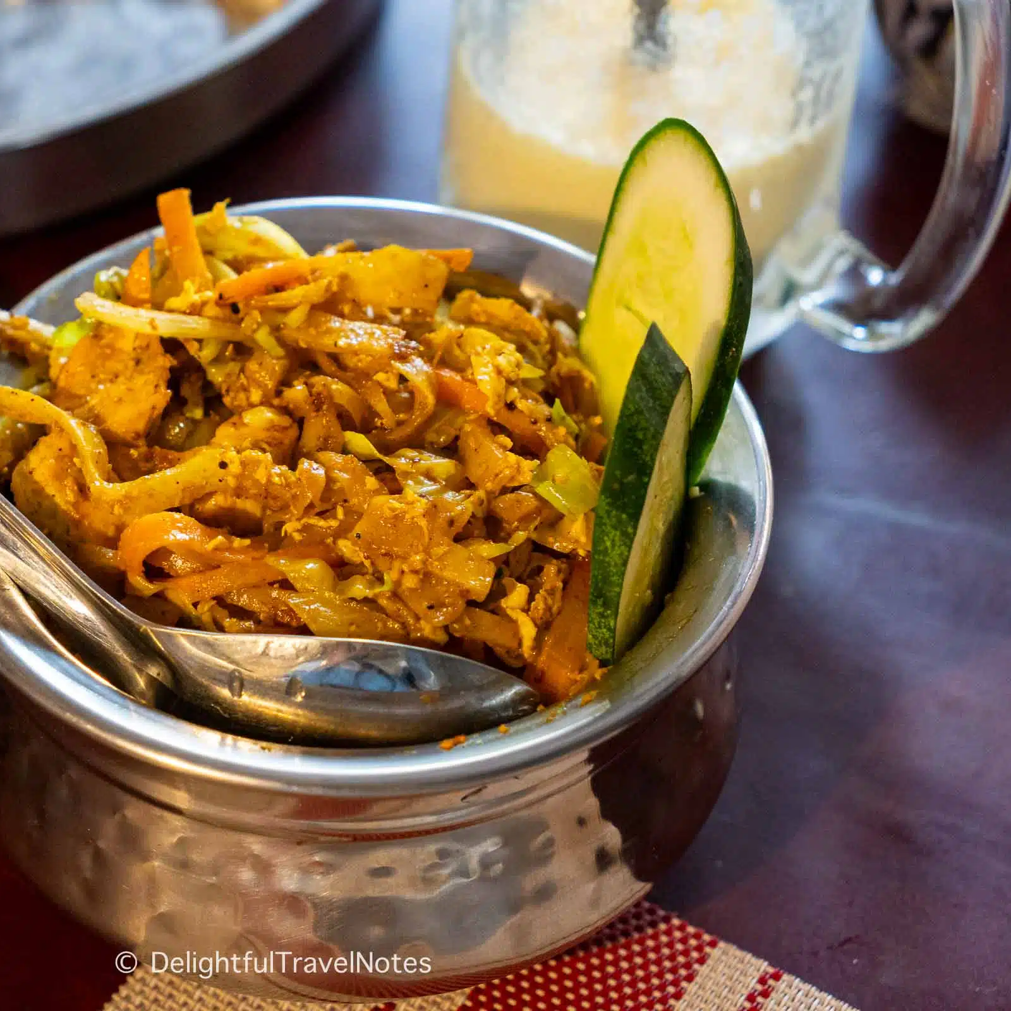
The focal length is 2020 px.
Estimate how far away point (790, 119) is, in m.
0.421
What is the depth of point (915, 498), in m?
0.419
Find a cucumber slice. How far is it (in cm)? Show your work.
Pixel: (671, 278)
Opposite edges: (671, 120), (689, 481)
Apparent size = √((689 − 671)² + (481 − 120)²) = 361 px
Actual size ≈ 5.8 cm
Depth = focal length × actual size / apparent size = 2020 × 5.8 / 361 = 32.5 cm
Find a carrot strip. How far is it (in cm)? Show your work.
Pixel: (567, 639)
Opposite edges: (554, 701), (582, 560)
Apparent size = √((582 − 554)² + (701 − 560)²) = 144 px
Actual size ≈ 2.3 cm
Depth = focal length × actual size / apparent size = 2020 × 2.3 / 144 = 32.3 cm
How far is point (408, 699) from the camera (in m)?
0.305
